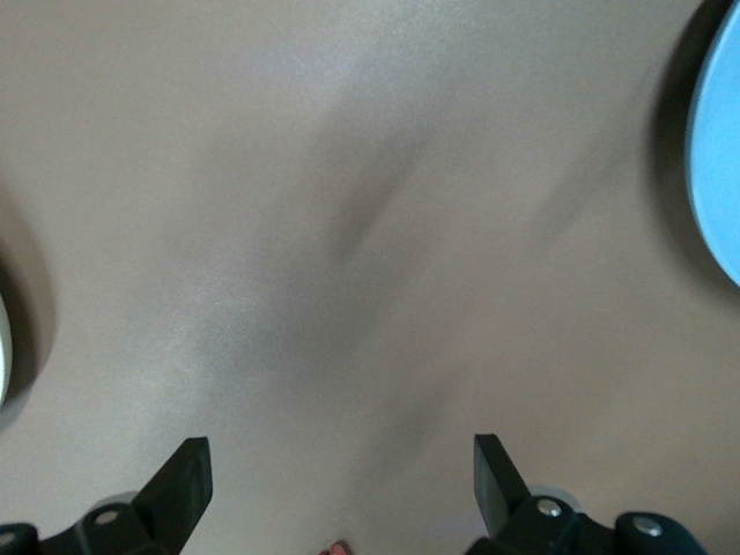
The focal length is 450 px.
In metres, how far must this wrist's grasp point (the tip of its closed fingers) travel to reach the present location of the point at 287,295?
0.090

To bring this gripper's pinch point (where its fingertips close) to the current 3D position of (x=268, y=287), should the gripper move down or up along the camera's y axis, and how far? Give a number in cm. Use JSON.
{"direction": "up", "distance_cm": 5.6}

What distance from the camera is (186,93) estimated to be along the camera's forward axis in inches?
7.71

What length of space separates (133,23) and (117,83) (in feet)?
0.085

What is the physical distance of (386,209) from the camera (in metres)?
0.215

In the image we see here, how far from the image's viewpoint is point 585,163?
0.679 ft

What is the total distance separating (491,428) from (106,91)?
26.0 centimetres

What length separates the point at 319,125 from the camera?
20.1 centimetres

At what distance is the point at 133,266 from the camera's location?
0.734ft

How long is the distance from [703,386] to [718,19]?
0.186m

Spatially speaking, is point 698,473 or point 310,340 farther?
point 698,473

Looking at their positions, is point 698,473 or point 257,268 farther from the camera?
point 698,473

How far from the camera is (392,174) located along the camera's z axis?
0.684 feet

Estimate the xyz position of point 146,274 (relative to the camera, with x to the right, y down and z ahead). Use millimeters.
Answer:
(-114, -2, 225)

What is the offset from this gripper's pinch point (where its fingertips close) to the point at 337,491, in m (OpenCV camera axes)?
(-0.011, 0.072, 0.112)

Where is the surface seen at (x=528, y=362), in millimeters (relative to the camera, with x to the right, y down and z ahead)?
(86, 45, 244)

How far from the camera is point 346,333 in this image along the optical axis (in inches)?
9.35

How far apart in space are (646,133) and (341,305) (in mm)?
165

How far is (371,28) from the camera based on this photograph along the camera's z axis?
0.187 meters

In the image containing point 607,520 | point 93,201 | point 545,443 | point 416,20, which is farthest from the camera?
point 607,520

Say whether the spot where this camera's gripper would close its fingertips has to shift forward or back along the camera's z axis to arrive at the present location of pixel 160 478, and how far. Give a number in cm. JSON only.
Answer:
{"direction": "back", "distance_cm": 4.3}

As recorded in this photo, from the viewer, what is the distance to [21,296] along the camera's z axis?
22.8 cm

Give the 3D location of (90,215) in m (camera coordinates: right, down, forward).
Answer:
(-0.136, -0.031, 0.214)

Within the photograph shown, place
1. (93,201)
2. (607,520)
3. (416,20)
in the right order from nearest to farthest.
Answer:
(416,20) < (93,201) < (607,520)

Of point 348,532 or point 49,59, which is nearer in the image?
point 49,59

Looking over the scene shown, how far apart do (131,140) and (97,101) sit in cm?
2.1

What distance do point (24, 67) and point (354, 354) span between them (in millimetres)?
199
